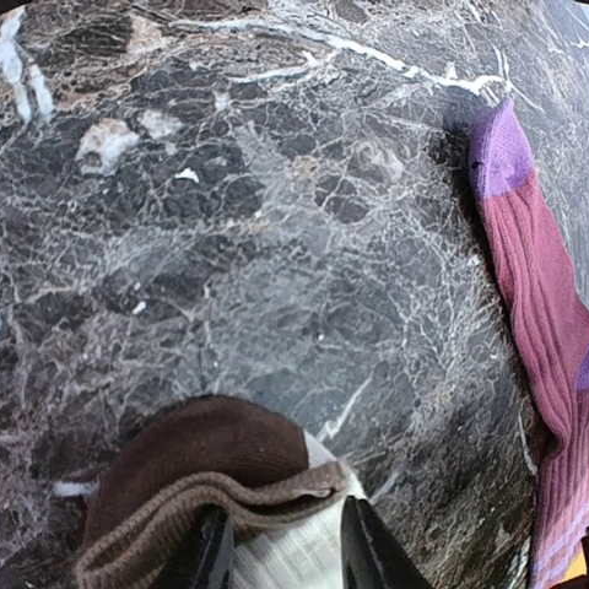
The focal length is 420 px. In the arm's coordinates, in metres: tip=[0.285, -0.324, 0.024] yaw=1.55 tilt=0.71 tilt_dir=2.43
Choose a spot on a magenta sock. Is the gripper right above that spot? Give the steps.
Magenta sock: pixel (569, 365)
Spot straight below the gripper: (275, 509)
Error right in the picture: about 0.180 m
Error up in the picture: about 0.023 m
Picture right, in the arm's axes = (cos(yaw), sin(yaw)) = (cos(1.55), sin(1.55)) = (0.021, 1.000)
Picture up, in the arm's axes = (-sin(yaw), cos(yaw)) = (-1.000, 0.021)
Move = error right * picture right + error up * picture up = 0.180 * (0.021, 1.000) + 0.023 * (-1.000, 0.021) = (-0.019, 0.180) m
Target = tip + move = (0.285, -0.324) + (-0.019, 0.180) = (0.266, -0.144) m
Length of the move = sqrt((-0.019)^2 + 0.180^2) = 0.181 m
Lined up (within 0.02 m)? 0.181 >= 0.02, so no
